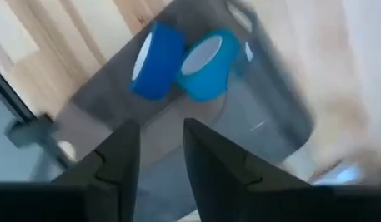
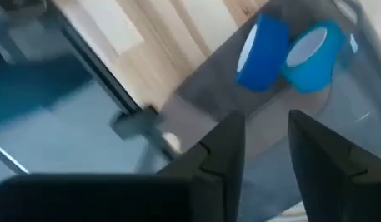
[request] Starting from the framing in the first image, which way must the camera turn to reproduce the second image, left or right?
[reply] left
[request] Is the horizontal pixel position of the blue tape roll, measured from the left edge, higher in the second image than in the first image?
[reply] yes
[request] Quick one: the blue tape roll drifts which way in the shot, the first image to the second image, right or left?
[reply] right
